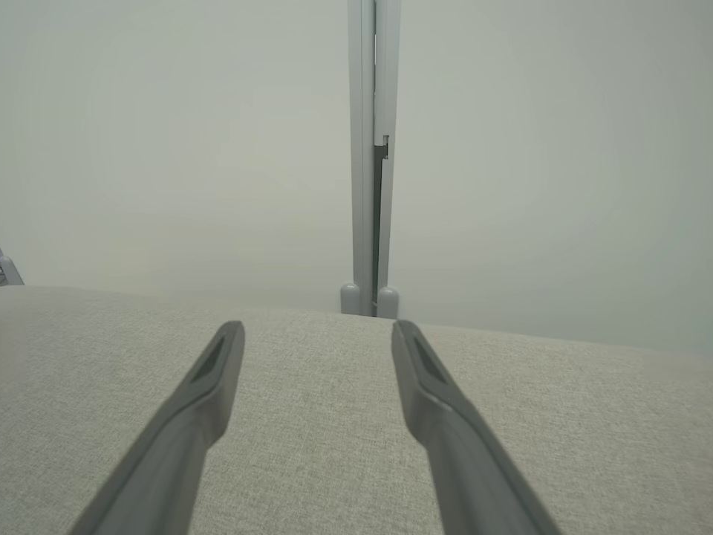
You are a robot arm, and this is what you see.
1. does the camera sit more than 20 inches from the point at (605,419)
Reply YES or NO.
NO.
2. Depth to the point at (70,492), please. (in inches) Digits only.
7.2
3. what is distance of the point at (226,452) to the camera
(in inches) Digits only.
8.4
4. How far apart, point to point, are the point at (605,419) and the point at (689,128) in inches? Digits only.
17.7
